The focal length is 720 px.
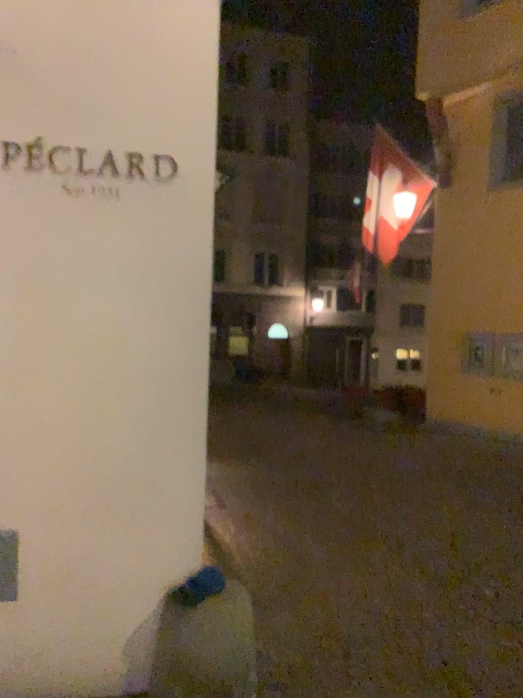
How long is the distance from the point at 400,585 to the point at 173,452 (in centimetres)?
210

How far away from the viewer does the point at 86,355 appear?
2.97 metres

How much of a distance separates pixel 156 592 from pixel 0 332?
1.28 m

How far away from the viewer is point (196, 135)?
9.81 ft

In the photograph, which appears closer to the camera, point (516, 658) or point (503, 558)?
point (516, 658)

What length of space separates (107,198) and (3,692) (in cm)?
210

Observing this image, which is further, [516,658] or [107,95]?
[516,658]

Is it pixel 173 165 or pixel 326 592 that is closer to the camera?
pixel 173 165

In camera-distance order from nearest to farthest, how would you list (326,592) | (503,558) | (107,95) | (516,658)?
(107,95), (516,658), (326,592), (503,558)

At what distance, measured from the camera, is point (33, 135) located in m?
2.89

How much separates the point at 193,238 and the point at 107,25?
919 millimetres

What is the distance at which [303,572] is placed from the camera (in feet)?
14.8

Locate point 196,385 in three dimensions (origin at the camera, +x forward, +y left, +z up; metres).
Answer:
(3.04, 0.27, -0.15)

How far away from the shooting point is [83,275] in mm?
2955

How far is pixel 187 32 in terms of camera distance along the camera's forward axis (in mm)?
2972

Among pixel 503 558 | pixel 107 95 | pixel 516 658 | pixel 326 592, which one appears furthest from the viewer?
pixel 503 558

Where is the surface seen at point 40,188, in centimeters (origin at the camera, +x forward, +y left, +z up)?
(290, 89, 65)

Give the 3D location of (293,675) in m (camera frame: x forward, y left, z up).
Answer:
(3.27, -0.15, -1.50)

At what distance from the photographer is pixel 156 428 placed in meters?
3.02

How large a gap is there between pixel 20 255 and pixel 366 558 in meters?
3.08

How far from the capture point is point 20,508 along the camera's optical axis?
296 cm

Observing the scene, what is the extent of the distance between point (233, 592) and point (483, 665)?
1.44 meters

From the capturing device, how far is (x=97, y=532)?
3.01 m
